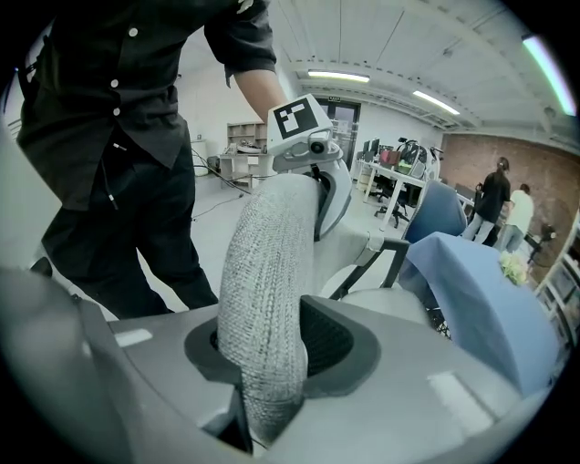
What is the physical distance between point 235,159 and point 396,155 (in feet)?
9.082

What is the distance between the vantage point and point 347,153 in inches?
163.96

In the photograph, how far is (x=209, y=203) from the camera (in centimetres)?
198.2

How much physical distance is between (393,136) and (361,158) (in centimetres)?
152.4

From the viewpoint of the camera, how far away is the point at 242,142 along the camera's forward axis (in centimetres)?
213.9

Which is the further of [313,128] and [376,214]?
[376,214]

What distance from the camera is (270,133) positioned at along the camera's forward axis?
0.153 metres

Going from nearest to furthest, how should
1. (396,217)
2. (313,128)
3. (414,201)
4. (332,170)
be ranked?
(313,128) < (332,170) < (414,201) < (396,217)

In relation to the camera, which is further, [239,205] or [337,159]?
[239,205]

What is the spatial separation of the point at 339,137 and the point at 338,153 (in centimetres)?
518.4

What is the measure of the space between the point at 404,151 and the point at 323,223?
188.4 cm

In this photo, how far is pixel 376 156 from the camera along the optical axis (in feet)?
7.493

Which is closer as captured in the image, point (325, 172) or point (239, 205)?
point (325, 172)

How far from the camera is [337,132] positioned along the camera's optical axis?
389.3 cm

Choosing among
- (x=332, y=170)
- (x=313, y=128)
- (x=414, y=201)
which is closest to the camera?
(x=313, y=128)

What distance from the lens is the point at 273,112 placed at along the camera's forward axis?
146 millimetres

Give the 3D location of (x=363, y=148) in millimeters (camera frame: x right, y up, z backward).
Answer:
(2275, 2568, -3543)

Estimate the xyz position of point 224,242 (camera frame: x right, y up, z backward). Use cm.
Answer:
(-64.6, -11.1, -128.4)

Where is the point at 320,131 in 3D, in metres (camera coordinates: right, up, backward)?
(0.037, 0.118, -0.138)

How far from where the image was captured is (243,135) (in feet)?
7.122

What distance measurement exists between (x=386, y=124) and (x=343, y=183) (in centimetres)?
544.5

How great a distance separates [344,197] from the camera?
0.160 metres

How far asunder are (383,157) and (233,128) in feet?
8.897
